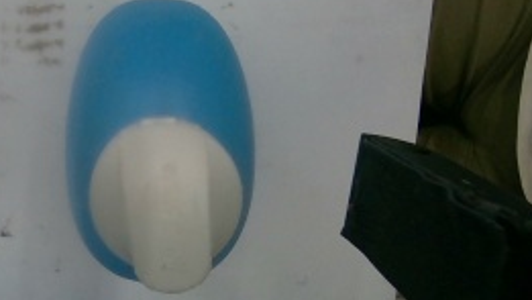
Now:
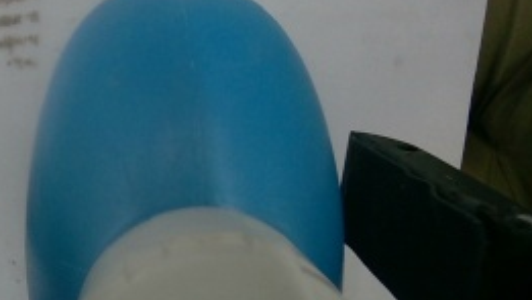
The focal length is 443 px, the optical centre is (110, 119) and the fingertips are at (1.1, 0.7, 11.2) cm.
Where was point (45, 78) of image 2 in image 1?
[70, 74]
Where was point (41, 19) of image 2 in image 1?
[65, 26]
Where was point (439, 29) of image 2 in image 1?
[392, 31]
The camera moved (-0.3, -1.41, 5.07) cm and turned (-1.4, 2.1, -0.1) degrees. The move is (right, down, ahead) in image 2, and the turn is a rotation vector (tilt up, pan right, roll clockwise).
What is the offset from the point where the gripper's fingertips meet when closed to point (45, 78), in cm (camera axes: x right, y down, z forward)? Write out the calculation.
Match in image 1: (70, 74)
Lens distortion: small
Without the rotation = (70, 74) rotated by (1.4, -2.1, 0.1) degrees = (54, 63)
Disparity in y = 63 - 78 = -15 px
Pixels from centre = 63 - 119 = -56 px
Depth = (focal length * move down - pixels from centre * move ahead) / disparity = (443 * (-1.41) - (-56) * 5.07) / (-15) = (-624.63 - (-283.92)) / (-15) = -340.71 / (-15) = 22.7 cm
Right of the camera = (x - centre x) * depth / focal length = (45 - 110) * 22.7 / 443 = -3.3 cm
Down from the camera = (y - centre y) * depth / focal length = (78 - 119) * 22.7 / 443 = -2.1 cm
From the fingertips = (right, down, depth) - fingertips = (-3.3, -2.1, 22.7) - (1.1, 0.7, 11.2) = (-4.4, -2.8, 11.5) cm
Between the fingers? no
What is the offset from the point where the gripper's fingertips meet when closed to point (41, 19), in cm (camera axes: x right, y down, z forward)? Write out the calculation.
Match in image 1: (65, 26)
Lens distortion: small
Without the rotation = (65, 26) rotated by (1.4, -2.1, 0.1) degrees = (48, 14)
Disparity in x = 48 - 41 = 7 px, too small to triangulate
Estimated depth ~ 22.2 cm
Right of the camera = (x - centre x) * depth / focal length = (41 - 110) * 22.2 / 443 = -3.5 cm
Down from the camera = (y - centre y) * depth / focal length = (19 - 119) * 22.2 / 443 = -5.0 cm
From the fingertips = (right, down, depth) - fingertips = (-3.5, -5.0, 22.2) - (1.1, 0.7, 11.2) = (-4.6, -5.7, 11.0) cm
Between the fingers? no
